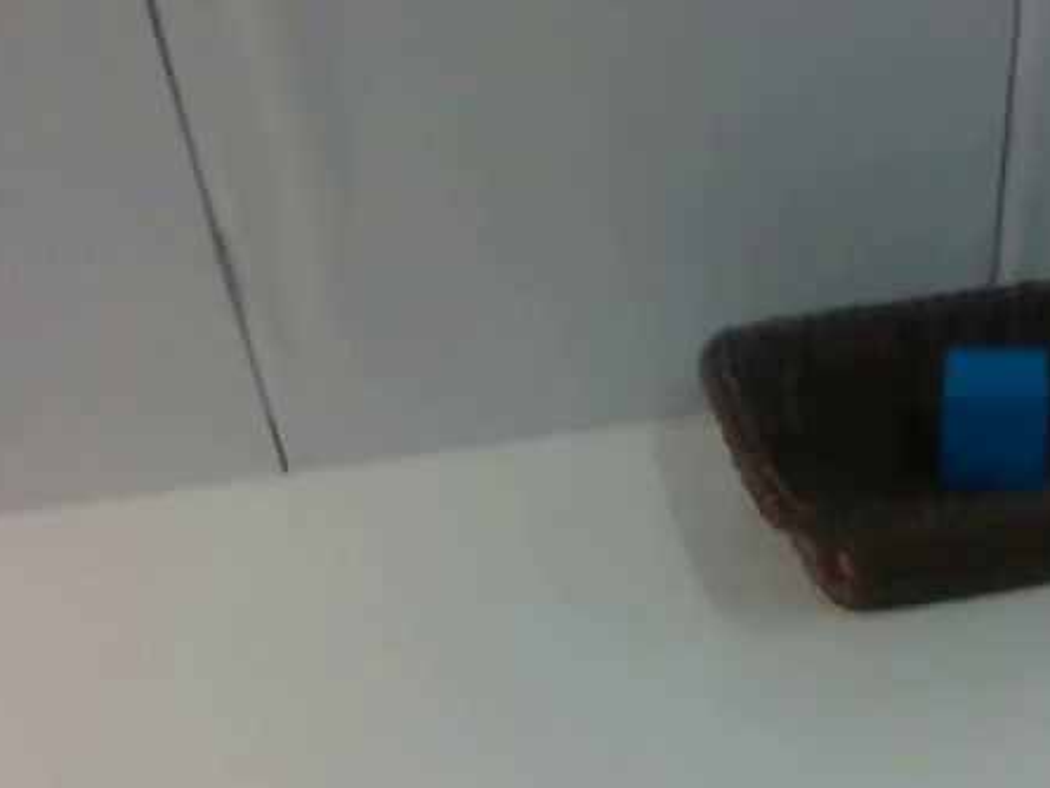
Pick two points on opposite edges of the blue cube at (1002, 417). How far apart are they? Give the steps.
True size ≈ 4.9 cm
Opposite edges: (942, 415), (1048, 420)
Size in pixels = √((1048 − 942)² + (420 − 415)²) = 106 px
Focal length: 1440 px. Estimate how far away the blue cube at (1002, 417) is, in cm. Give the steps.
Distance = focal length × true size / size in pixels = 1440 × 4.9 / 106 = 66.6 cm
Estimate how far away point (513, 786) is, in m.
0.59
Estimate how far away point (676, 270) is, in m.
0.75
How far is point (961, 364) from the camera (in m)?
0.70
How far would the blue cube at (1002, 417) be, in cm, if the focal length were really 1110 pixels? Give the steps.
Distance = focal length × true size / size in pixels = 1110 × 4.9 / 106 = 51.3 cm
